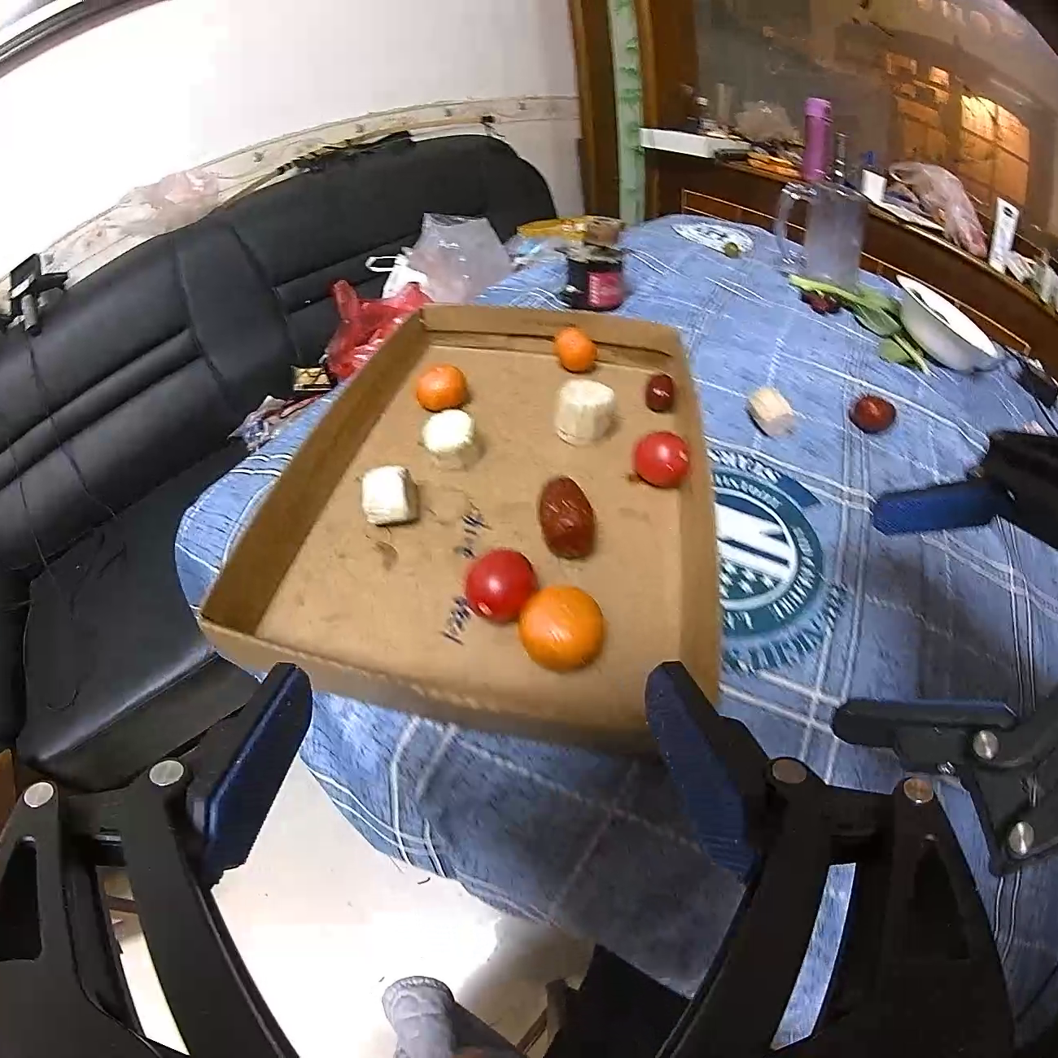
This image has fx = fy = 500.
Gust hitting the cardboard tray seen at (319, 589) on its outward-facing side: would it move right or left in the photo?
right

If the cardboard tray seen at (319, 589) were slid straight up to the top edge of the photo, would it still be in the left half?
yes

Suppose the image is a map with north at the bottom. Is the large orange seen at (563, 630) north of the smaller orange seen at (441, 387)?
yes

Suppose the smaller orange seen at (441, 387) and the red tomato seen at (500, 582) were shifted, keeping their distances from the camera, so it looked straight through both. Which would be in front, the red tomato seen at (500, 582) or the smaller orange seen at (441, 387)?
the red tomato

